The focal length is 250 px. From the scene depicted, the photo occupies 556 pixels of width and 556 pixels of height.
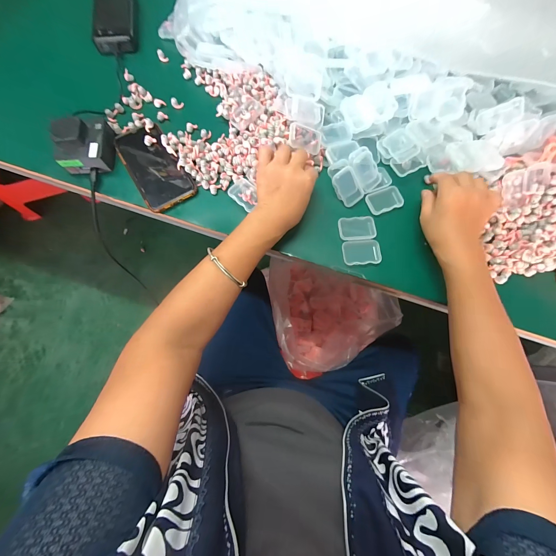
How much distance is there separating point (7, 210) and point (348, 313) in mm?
1440

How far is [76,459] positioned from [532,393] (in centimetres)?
41.5

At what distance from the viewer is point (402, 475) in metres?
0.28

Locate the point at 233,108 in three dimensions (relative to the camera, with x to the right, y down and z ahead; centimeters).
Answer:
(-7.4, -28.2, 41.9)

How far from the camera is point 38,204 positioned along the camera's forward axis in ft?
3.46

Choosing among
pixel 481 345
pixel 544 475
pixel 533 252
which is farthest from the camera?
pixel 533 252

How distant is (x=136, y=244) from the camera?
1.12 m

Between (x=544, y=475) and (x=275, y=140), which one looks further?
(x=275, y=140)

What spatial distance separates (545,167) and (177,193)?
0.56 metres

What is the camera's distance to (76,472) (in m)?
0.16

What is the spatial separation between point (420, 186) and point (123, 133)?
0.50 metres

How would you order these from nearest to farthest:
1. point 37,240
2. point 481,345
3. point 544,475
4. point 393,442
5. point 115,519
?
point 115,519 → point 544,475 → point 481,345 → point 393,442 → point 37,240

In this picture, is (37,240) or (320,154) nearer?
(320,154)

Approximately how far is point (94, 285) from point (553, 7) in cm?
148.6

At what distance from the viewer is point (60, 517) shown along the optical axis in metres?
0.14

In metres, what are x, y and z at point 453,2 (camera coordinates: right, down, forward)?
(0.291, -0.456, 0.416)

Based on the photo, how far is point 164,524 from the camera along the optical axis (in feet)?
0.54

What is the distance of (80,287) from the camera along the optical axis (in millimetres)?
1087

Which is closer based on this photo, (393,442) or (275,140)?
(275,140)

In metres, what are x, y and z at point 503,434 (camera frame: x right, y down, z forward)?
(0.226, 0.157, 0.251)

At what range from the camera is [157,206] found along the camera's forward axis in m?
0.38

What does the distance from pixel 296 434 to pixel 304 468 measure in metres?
0.06

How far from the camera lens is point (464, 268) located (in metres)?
0.31
